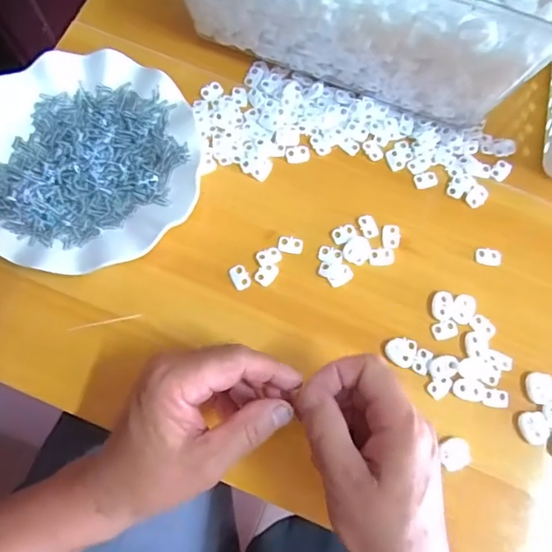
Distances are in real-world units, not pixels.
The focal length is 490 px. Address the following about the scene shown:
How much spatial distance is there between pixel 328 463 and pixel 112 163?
0.272m

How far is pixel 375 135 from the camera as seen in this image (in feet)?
1.357

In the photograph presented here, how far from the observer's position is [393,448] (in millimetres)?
266

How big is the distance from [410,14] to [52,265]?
29.8cm

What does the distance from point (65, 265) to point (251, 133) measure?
0.597 feet

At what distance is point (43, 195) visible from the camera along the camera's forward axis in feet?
1.212

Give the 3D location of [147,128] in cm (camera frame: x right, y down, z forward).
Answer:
(-10.3, -11.9, 39.4)

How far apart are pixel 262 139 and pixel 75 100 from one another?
0.157 m

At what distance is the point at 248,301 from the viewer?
1.254 feet

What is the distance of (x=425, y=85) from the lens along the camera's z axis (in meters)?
0.378

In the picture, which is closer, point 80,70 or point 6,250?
point 6,250

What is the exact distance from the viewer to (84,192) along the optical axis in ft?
1.240

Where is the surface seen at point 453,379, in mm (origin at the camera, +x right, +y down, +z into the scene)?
(130, 76, 359)

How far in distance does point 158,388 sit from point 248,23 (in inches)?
11.38

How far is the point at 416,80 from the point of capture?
14.78 inches

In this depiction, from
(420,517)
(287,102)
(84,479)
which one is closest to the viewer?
(420,517)

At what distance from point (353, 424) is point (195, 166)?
223 millimetres

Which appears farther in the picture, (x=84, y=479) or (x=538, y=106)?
(x=538, y=106)

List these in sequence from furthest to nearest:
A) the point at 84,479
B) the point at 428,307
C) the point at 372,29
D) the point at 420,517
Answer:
the point at 428,307
the point at 372,29
the point at 84,479
the point at 420,517

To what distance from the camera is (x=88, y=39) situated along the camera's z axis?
440mm

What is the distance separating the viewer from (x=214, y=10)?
37.9cm

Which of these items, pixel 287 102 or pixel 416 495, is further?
pixel 287 102

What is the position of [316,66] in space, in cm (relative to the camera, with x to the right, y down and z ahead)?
(3.4, -17.3, 40.6)
